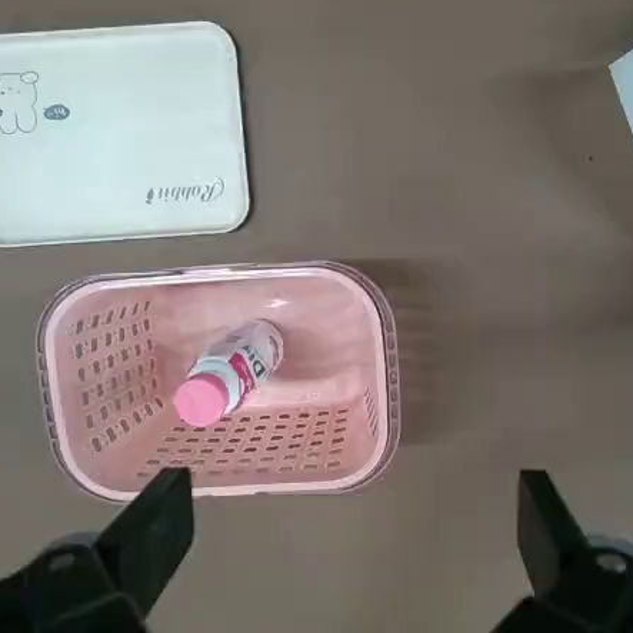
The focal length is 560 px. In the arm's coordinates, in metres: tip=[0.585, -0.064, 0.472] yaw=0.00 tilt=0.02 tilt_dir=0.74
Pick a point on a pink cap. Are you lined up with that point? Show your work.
Pink cap: at (200, 400)
Spot straight below the gripper: (379, 319)
Gap right in the picture: about -0.140 m
Gap up in the picture: about -0.061 m
Picture right, in the arm's axes = (cos(yaw), sin(yaw)) = (cos(0.00), sin(0.00)) = (1.000, 0.000)
Picture up, in the arm's axes = (-sin(yaw), cos(yaw)) = (0.000, 1.000)
Move = gap right * picture right + gap up * picture up = -0.140 * (1.000, 0.000) + (-0.061) * (0.000, 1.000) = (-0.140, -0.061) m
Goal = tip + move = (0.585, -0.064) + (-0.140, -0.061) = (0.445, -0.125) m
Length of the move = sqrt((-0.140)^2 + (-0.061)^2) = 0.153 m
Lined up (within 0.02 m)? 0.153 >= 0.02, so no
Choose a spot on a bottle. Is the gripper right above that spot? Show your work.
Bottle: at (237, 362)
Spot straight below the gripper: (379, 319)
Gap right in the picture: about -0.124 m
Gap up in the picture: about -0.042 m
Picture right, in the arm's axes = (cos(yaw), sin(yaw)) = (cos(0.00), sin(0.00)) = (1.000, 0.000)
Picture up, in the arm's axes = (-sin(yaw), cos(yaw)) = (0.000, 1.000)
Move = gap right * picture right + gap up * picture up = -0.124 * (1.000, 0.000) + (-0.042) * (0.000, 1.000) = (-0.124, -0.042) m
Goal = tip + move = (0.585, -0.064) + (-0.124, -0.042) = (0.461, -0.106) m
Length of the move = sqrt((-0.124)^2 + (-0.042)^2) = 0.131 m
Lined up (within 0.02 m)? 0.131 >= 0.02, so no
